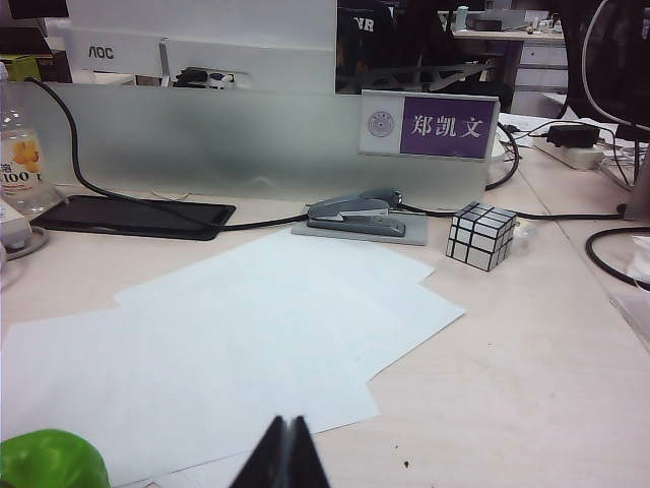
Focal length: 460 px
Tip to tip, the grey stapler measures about 4.3 inches.
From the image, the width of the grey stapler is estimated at 2.0 inches.
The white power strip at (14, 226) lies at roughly 21.9 inches from the camera.
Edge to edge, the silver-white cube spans 2.9 inches.
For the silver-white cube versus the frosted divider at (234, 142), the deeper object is the frosted divider.
